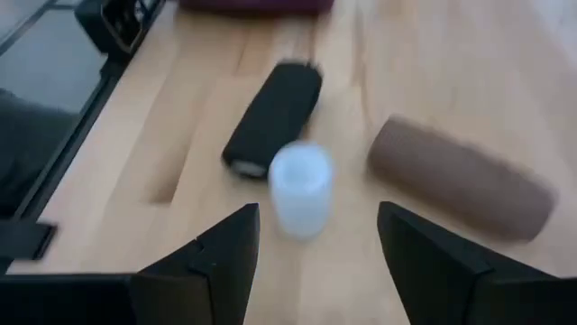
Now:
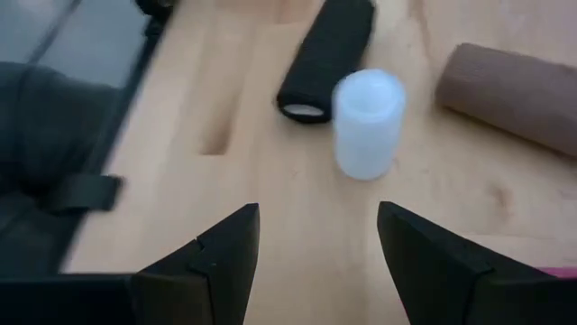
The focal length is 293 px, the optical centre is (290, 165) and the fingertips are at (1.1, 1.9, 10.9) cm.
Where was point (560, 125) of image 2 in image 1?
[466, 198]
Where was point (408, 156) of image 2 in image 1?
[345, 215]
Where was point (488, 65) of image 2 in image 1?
[410, 140]
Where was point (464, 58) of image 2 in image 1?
[392, 132]
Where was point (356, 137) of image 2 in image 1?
[290, 203]
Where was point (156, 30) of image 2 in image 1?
[114, 72]
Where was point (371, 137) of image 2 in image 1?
[304, 204]
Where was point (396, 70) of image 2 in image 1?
[337, 133]
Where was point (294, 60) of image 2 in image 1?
[242, 119]
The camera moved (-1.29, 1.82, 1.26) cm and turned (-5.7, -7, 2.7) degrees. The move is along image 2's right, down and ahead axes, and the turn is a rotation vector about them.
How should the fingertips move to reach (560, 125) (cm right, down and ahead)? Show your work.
In image 1: (466, 198)
Lens distortion: small
Without the rotation = (466, 198) rotated by (5.7, 7, -2.7) degrees = (519, 160)
Shift in x = 519 − 560 = -41 px
Pixels from centre = 519 − 290 = 229 px
Depth = (focal length × move right − pixels from centre × move ahead) / shift = (293 × (-1.29) − 229 × 1.26) / (-41) = (-377.97 − 288.54) / (-41) = -666.51 / (-41) = 16.3 cm
Right of the camera ≈ 15.3 cm
Down from the camera ≈ -2.3 cm
Offset = (right, down, depth) − fingertips = (15.3, -2.3, 16.3) − (1.1, 1.9, 10.9) = (14.2, -4.2, 5.4) cm
Between the fingers? no
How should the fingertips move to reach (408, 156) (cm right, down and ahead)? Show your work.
In image 1: (345, 215)
Lens distortion: small
Without the rotation = (345, 215) rotated by (5.7, 7, -2.7) degrees = (384, 183)
Shift in y = 183 − 156 = 27 px
Pixels from centre = 183 − 165 = 18 px
Depth = (focal length × move down − pixels from centre × move ahead) / shift = (293 × 1.82 − 18 × 1.26) / 27 = (533.26 − 22.68) / 27 = 510.58 / 27 = 18.9 cm
Right of the camera = (x − centre x) × depth / focal length = (408 − 290) × 18.9 / 293 = 7.6 cm
Down from the camera = (y − centre y) × depth / focal length = (156 − 165) × 18.9 / 293 = -0.6 cm
Offset = (right, down, depth) − fingertips = (7.6, -0.6, 18.9) − (1.1, 1.9, 10.9) = (6.5, -2.5, 8.0) cm
Between the fingers? no
